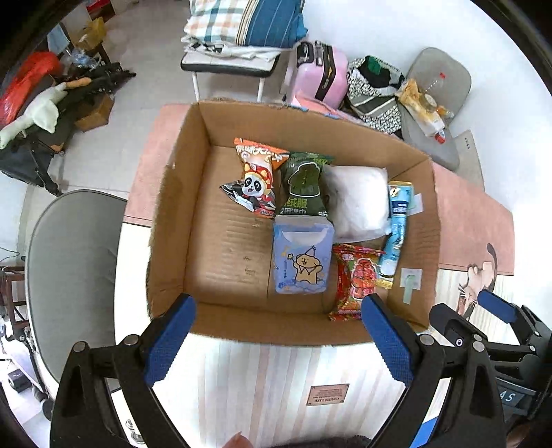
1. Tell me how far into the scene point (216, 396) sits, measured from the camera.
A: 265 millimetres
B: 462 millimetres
A
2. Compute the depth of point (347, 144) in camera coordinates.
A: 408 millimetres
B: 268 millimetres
B
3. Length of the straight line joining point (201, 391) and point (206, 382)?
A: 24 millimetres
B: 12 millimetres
A
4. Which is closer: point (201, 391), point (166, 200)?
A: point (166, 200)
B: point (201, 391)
A
